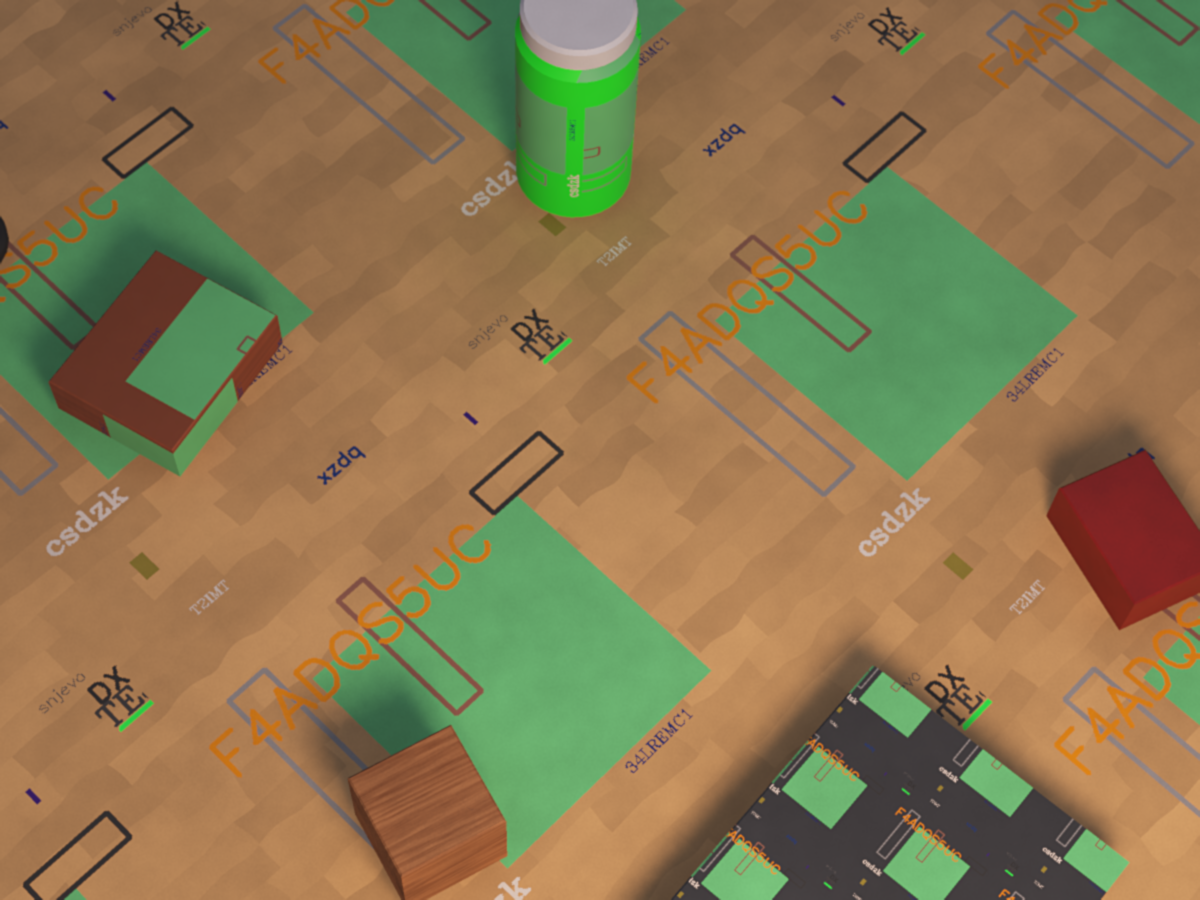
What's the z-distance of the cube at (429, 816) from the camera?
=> The distance from the camera to the cube at (429, 816) is 1007mm.
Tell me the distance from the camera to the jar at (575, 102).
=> The range from the camera to the jar at (575, 102) is 1123mm.
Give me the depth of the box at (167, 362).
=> The distance from the camera to the box at (167, 362) comes out to 1139mm.
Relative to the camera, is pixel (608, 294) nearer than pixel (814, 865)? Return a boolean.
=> false
